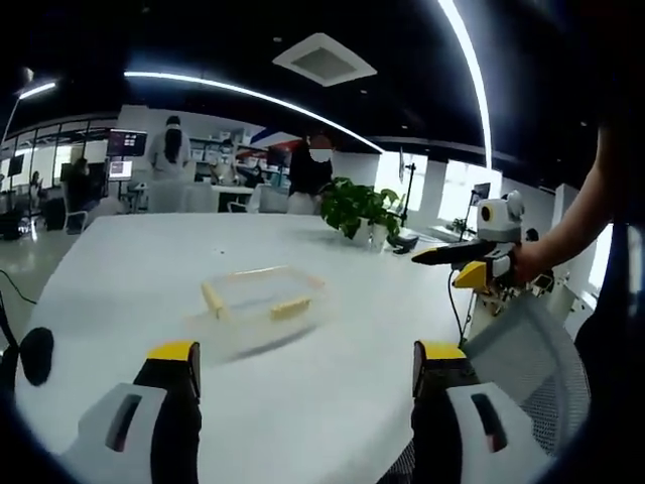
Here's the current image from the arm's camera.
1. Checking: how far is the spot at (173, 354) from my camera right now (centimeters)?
7.4 cm.
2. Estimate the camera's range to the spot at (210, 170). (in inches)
Looks like 178.5 in.
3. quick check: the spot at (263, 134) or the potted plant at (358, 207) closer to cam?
The nearer one is the potted plant at (358, 207).
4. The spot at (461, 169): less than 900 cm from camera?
yes
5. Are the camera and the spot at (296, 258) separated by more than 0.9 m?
no
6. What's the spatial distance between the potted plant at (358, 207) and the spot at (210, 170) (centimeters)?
Around 486.2 cm, point to point.
